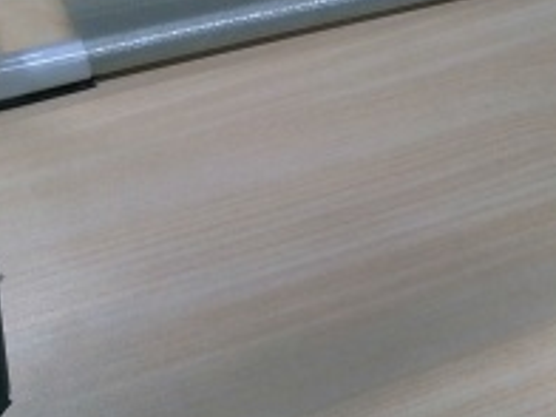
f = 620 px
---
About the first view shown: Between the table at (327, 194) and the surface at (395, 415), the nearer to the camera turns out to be the surface at (395, 415).
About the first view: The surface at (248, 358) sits 13.4 cm from the camera.
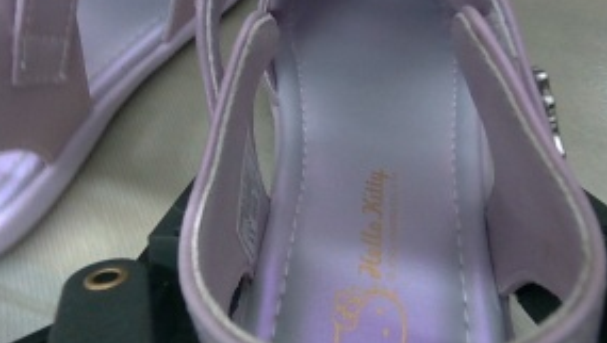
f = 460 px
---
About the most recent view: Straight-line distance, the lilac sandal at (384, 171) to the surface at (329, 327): 3.6 cm.
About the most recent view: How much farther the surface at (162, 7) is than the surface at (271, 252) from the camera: 7.1 cm.
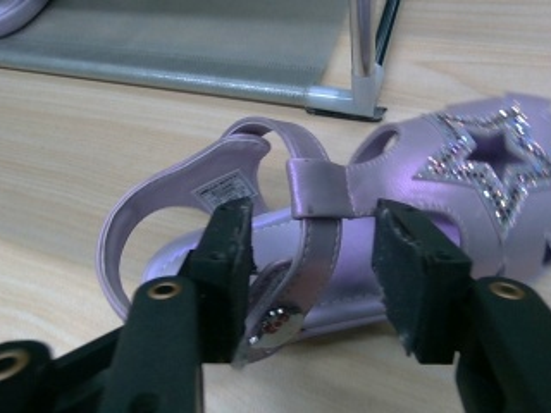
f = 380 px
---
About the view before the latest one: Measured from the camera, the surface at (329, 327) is 8.6 cm away.
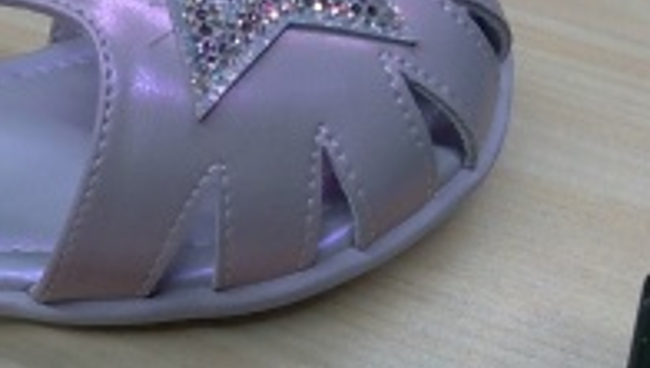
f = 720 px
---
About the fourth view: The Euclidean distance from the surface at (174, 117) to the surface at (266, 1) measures 2.1 cm.
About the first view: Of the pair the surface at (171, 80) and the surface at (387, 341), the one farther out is the surface at (171, 80).
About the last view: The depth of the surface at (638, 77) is 16.2 cm.
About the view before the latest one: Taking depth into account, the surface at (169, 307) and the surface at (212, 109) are 16.2 cm apart.
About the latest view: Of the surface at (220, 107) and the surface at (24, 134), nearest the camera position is the surface at (220, 107).
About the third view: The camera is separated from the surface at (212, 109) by 20.9 cm.
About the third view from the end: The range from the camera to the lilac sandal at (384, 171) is 10.2 cm.
